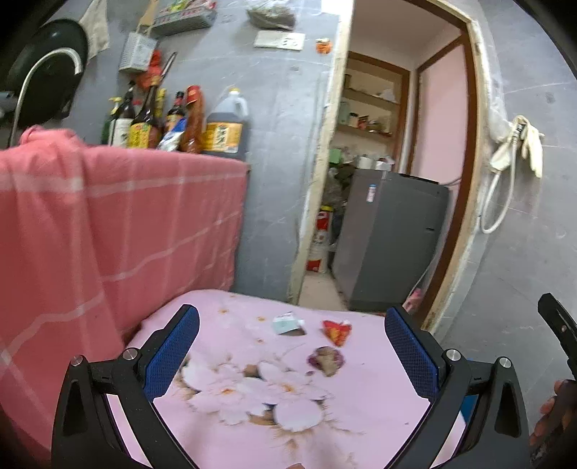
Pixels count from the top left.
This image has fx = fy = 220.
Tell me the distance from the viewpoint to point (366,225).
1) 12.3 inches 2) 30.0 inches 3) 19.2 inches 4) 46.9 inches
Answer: 4) 46.9 inches
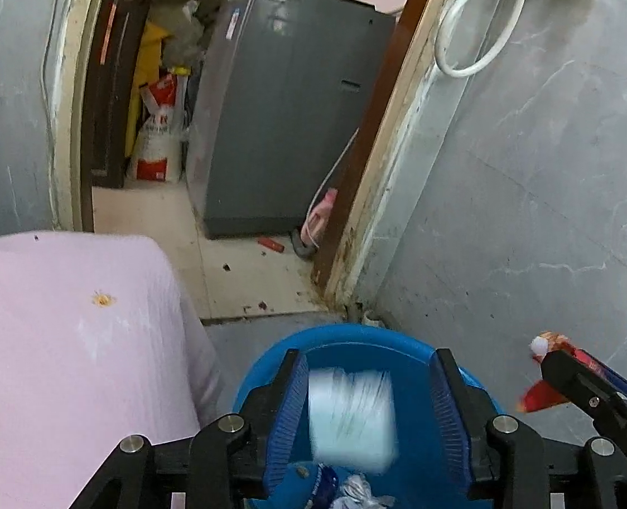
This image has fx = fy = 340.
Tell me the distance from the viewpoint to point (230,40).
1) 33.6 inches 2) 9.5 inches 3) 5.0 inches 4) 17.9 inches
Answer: 1) 33.6 inches
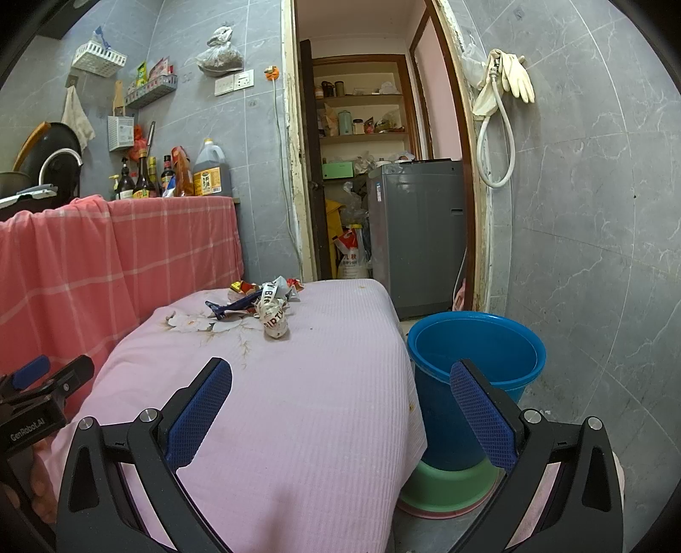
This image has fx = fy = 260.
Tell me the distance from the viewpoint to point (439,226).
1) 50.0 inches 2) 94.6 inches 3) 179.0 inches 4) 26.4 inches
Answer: 1) 50.0 inches
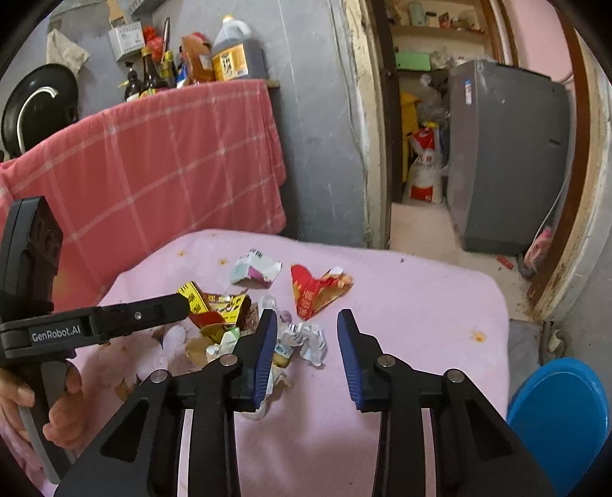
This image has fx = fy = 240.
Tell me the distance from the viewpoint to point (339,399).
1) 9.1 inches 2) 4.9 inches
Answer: 2) 4.9 inches
